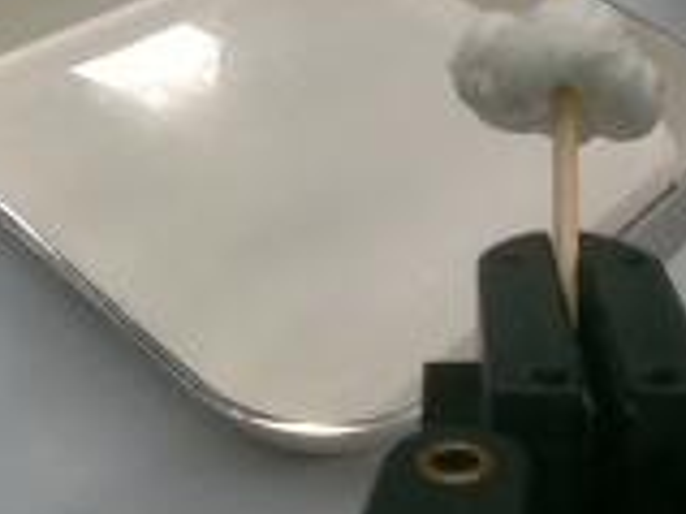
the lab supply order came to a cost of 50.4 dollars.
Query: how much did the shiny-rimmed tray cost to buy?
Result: i can't tell what the tray cost from a photo.
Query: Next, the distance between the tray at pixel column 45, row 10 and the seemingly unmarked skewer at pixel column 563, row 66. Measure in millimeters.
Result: about 179 millimeters
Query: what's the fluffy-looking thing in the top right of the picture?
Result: it's a white, lumpy wad that looks like cotton.
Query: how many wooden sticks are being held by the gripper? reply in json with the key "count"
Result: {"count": 1}
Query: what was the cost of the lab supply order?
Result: 50.4 dollars
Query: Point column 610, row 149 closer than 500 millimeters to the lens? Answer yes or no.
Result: yes
